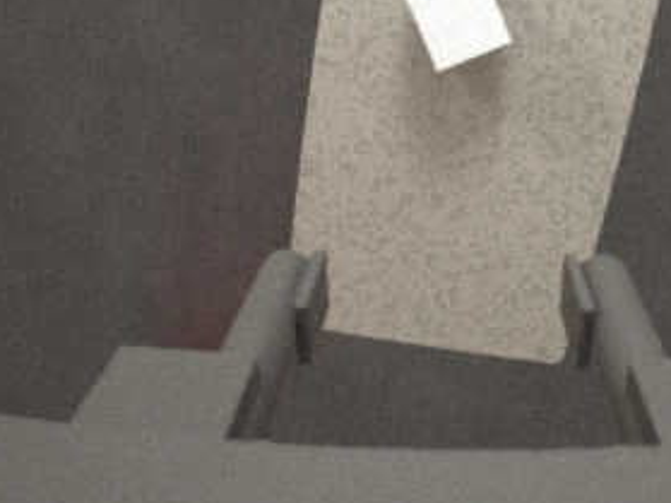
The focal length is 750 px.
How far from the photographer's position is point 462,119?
0.455 m

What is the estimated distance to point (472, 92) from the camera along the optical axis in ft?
1.465

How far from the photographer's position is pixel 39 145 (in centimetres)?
50.3

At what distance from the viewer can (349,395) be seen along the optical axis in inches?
21.90

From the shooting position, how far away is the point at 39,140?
502mm

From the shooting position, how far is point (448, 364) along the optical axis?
0.533 metres

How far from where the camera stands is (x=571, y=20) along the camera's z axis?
1.373 ft

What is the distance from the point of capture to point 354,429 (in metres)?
0.570
